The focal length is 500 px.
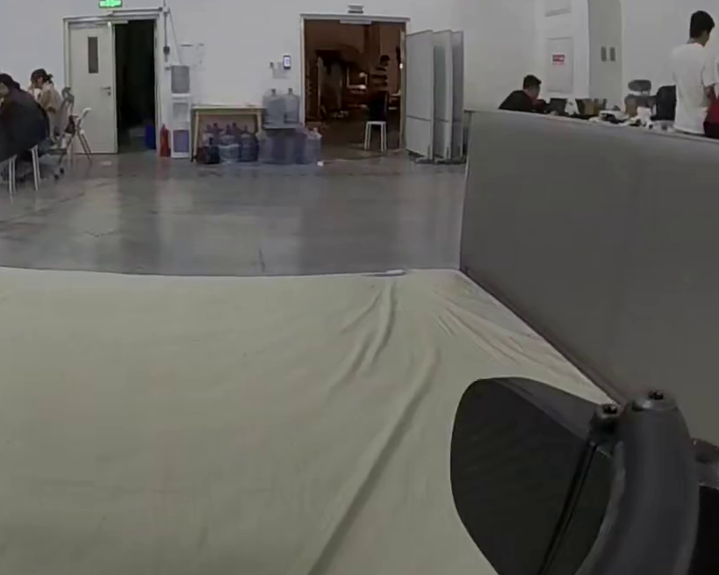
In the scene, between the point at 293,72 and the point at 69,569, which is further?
the point at 293,72

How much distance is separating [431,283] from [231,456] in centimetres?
90.6

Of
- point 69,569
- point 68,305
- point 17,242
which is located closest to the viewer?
point 69,569

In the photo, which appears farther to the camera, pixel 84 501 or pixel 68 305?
pixel 68 305

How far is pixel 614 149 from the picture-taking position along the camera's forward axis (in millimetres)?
963

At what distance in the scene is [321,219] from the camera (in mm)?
3989

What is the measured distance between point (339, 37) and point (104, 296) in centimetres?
648.5

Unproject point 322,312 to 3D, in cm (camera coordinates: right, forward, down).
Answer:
(-9.3, 131.8, 6.3)

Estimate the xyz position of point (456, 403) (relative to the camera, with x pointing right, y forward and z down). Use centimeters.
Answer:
(19.7, 98.6, 22.8)

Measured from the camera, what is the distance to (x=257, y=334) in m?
1.169

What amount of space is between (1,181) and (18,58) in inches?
87.93

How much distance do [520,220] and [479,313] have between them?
25.9 centimetres

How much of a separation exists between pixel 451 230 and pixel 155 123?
14.495 feet

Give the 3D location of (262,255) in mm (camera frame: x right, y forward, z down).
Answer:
(-605, 3105, -194)

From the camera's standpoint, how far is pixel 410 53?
21.380 feet

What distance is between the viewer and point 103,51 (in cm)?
535.4

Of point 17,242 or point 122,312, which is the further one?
point 17,242

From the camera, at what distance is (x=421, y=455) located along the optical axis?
0.847m

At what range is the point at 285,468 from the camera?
785mm

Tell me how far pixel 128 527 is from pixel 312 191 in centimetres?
437.8

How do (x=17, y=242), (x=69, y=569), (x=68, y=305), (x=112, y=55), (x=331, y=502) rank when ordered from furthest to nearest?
1. (x=112, y=55)
2. (x=17, y=242)
3. (x=68, y=305)
4. (x=331, y=502)
5. (x=69, y=569)

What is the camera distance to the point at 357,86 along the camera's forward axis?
7041 mm

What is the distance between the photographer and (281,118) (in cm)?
619.9
